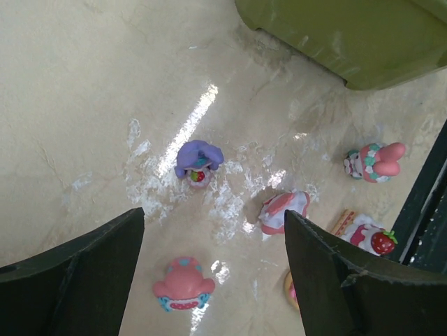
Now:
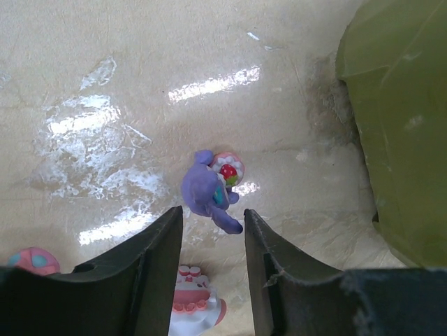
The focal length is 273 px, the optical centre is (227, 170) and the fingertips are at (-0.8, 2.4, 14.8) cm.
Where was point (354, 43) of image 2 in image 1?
[244, 2]
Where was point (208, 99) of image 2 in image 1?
[199, 97]
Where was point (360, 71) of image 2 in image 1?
[260, 13]
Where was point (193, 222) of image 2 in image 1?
[248, 170]
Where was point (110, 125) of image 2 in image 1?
[160, 154]
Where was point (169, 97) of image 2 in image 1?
[178, 114]
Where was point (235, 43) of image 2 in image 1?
[187, 58]
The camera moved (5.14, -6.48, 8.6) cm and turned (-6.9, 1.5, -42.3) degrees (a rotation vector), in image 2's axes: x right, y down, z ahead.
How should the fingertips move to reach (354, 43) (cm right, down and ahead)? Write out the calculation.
Match in image 1: (244, 2)
Lens distortion: small
Without the rotation = (244, 2) rotated by (6.9, -1.5, 42.3) degrees = (367, 16)
Disparity in y = 16 - 43 = -27 px
Pixels from centre = 16 - 170 = -154 px
Depth = (focal length × move down - pixels from centre × move ahead) / disparity = (273 × (-6.48) - (-154) × 8.6) / (-27) = (-1769.04 - (-1324.4)) / (-27) = -444.64 / (-27) = 16.5 cm
Right of the camera = (x - centre x) × depth / focal length = (354 - 227) × 16.5 / 273 = 7.7 cm
Down from the camera = (y - centre y) × depth / focal length = (43 - 170) × 16.5 / 273 = -7.7 cm
From the fingertips = (right, down, depth) - fingertips = (7.7, -7.7, 16.5) - (-0.8, 2.4, 14.8) = (8.5, -10.1, 1.7) cm
If I closed now, would that point be between the fingertips? no
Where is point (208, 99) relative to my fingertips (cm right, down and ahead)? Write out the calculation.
Match in image 1: (199, 97)
Lens distortion: small
Without the rotation = (199, 97) rotated by (6.9, -1.5, 42.3) degrees = (262, 61)
Disparity in x = 262 - 208 = 54 px
Pixels from centre = 262 - 227 = 35 px
Depth = (focal length × move right - pixels from centre × move ahead) / disparity = (273 × 5.14 - 35 × 8.6) / 54 = (1403.22 - 301) / 54 = 1102.22 / 54 = 20.4 cm
Right of the camera = (x - centre x) × depth / focal length = (208 - 227) × 20.4 / 273 = -1.4 cm
Down from the camera = (y - centre y) × depth / focal length = (99 - 170) × 20.4 / 273 = -5.3 cm
From the fingertips = (right, down, depth) - fingertips = (-1.4, -5.3, 20.4) - (-0.8, 2.4, 14.8) = (-0.6, -7.7, 5.6) cm
If I closed now, would that point be between the fingertips? no
